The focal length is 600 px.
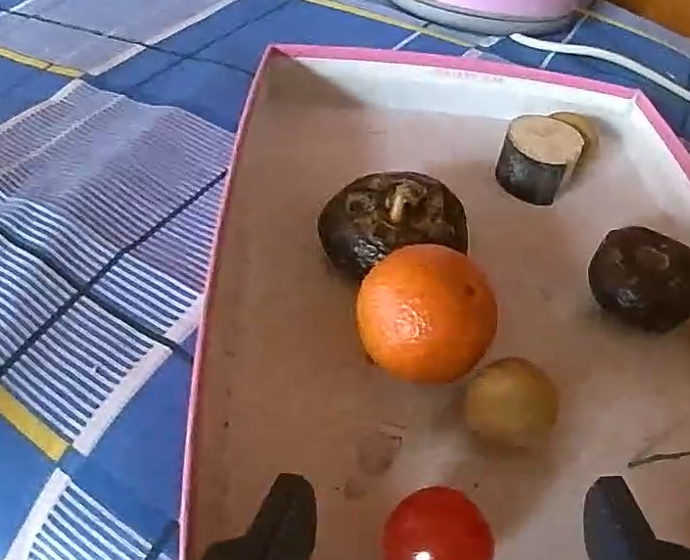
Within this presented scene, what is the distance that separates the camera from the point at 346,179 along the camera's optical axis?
23.6 cm

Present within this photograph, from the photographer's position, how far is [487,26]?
0.354 meters

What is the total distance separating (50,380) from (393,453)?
0.105m

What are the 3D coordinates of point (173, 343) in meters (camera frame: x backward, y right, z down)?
(-0.178, -0.053, 0.018)

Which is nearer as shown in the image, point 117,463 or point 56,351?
point 117,463

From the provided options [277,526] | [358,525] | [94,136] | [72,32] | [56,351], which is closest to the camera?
[277,526]

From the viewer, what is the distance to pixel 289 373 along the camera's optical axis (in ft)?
0.564

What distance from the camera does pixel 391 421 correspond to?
16.3cm

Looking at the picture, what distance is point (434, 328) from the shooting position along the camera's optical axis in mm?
149

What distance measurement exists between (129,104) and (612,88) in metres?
0.238

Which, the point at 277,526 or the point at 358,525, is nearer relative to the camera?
the point at 277,526

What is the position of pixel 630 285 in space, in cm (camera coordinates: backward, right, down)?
(-18.1, 9.3, 0.1)

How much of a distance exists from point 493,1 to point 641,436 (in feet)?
0.946

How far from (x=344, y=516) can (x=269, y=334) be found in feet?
0.201

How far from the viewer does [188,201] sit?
226 millimetres

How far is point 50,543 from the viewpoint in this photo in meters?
0.136

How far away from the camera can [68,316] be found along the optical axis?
0.182 meters
